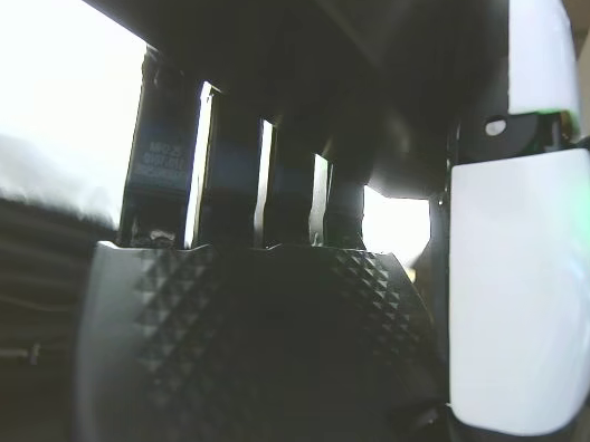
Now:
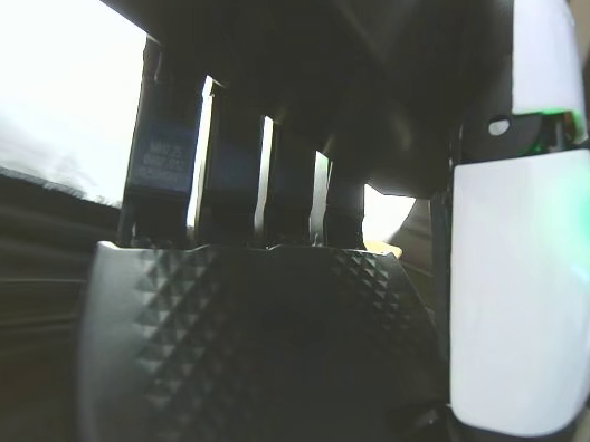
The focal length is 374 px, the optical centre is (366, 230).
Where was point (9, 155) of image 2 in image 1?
[8, 178]
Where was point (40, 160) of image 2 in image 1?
[38, 181]
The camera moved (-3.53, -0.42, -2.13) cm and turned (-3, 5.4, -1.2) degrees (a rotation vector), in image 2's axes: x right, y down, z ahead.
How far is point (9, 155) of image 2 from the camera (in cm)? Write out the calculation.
In image 1: (8, 178)
Lens distortion: too large to triangulate
Depth: about 27.8 cm
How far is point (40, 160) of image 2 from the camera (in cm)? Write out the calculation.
In image 1: (38, 181)
Lens distortion: too large to triangulate
Depth: about 29.4 cm
